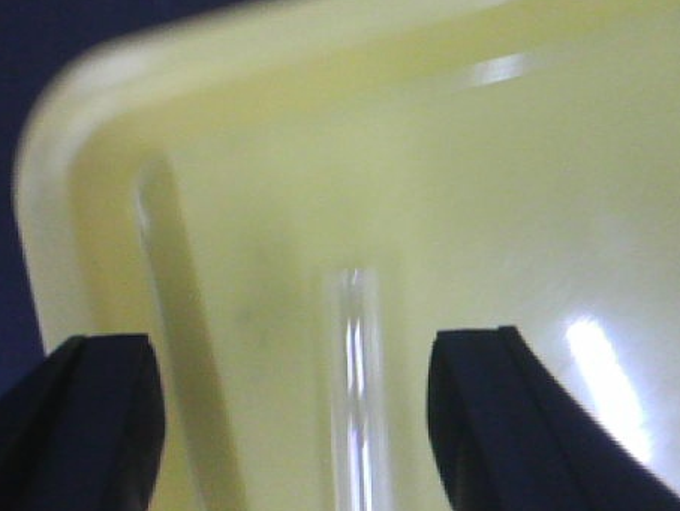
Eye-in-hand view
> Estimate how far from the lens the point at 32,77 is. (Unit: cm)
Depth: 22.1 centimeters.
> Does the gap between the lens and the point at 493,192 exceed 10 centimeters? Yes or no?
Yes
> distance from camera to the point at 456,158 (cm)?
Its depth is about 22.3 centimeters.
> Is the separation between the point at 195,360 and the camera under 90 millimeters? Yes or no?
No
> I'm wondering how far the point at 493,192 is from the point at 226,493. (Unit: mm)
My estimate is 117 millimeters.
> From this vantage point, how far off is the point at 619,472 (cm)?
Roughly 8.0 centimeters.
